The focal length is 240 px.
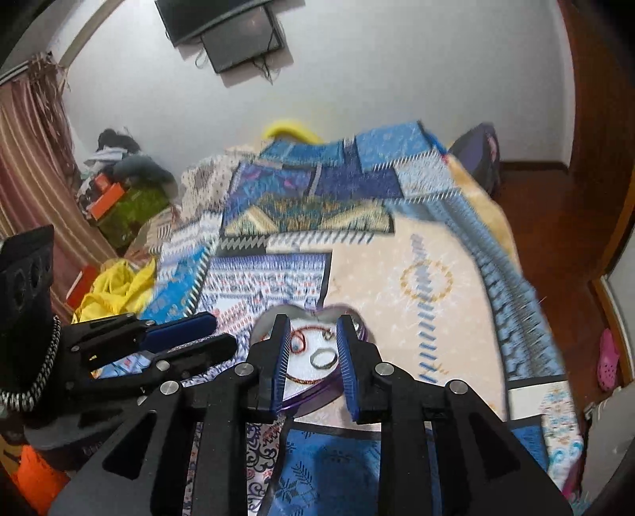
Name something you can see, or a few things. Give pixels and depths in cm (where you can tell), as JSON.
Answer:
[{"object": "pink sandal", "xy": [607, 359]}, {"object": "silver ring", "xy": [324, 359]}, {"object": "purple wall", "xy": [317, 390], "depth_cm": 15.7}, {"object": "patchwork bedspread", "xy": [429, 278], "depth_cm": 22.2}]

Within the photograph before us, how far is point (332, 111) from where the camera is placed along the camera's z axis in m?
1.16

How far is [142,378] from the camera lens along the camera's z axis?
0.281 ft

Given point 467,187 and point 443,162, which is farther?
point 443,162

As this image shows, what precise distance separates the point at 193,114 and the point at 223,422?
164.7cm

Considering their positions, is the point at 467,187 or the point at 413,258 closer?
the point at 413,258

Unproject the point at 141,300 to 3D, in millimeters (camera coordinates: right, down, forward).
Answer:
(-418, 95, 502)

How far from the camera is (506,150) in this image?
3.542ft

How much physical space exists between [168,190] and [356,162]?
5.275ft

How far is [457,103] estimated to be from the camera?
3.186 feet

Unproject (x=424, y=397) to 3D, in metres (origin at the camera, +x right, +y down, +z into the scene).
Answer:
(0.038, 0.044, 0.066)

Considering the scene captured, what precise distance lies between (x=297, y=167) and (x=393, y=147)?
0.893ft

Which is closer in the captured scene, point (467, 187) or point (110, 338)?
point (110, 338)

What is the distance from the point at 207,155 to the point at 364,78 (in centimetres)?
107.7

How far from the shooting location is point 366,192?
1.709 ft

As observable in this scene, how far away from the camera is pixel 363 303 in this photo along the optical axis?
23.1 centimetres

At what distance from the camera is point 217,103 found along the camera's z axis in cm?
115.2

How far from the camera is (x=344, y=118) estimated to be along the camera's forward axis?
117.7 cm
